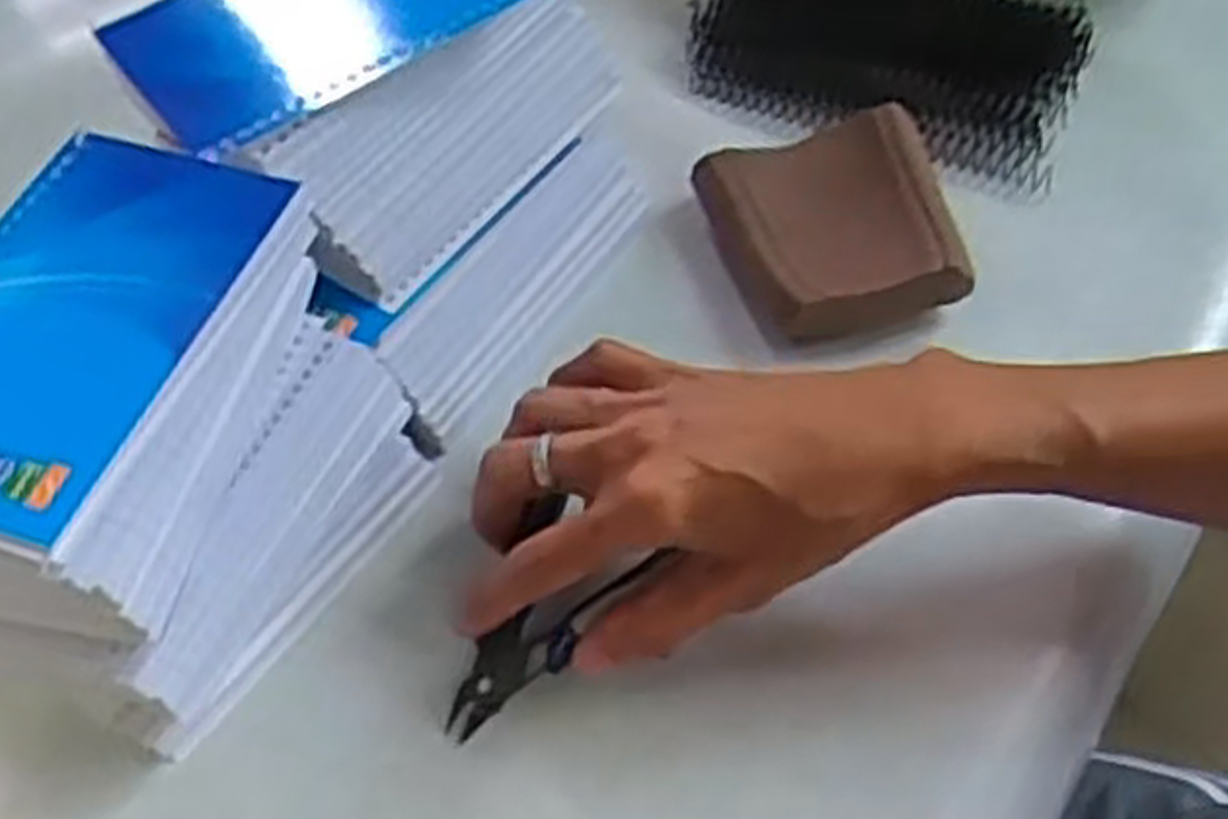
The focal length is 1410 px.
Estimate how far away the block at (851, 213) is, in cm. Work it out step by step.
Edge pixels: (801, 138), (881, 337)
Actual size ≈ 8.1 cm
Size in pixels = √((881 − 801)² + (337 − 138)²) = 214 px
Depth = focal length × actual size ÷ size in pixels = 1410 × 8.1 ÷ 214 = 53.4 cm
